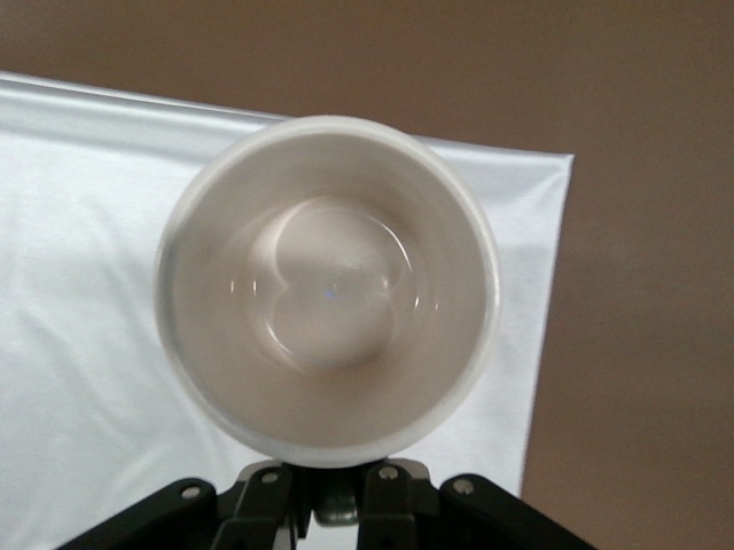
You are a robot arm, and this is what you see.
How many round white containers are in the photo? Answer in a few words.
Just one
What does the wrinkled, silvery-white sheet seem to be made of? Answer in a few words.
Shiny fabric
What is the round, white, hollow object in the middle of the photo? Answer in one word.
Cup
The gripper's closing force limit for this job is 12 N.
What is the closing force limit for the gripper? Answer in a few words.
12 N
Compare the spot at (312, 361) with the spot at (18, 100): which one is closer to the camera? Return JSON.
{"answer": "spot at (312, 361)"}
please estimate depth for the mug at (327, 285)
Use inches. Return JSON.
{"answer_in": 7.5}
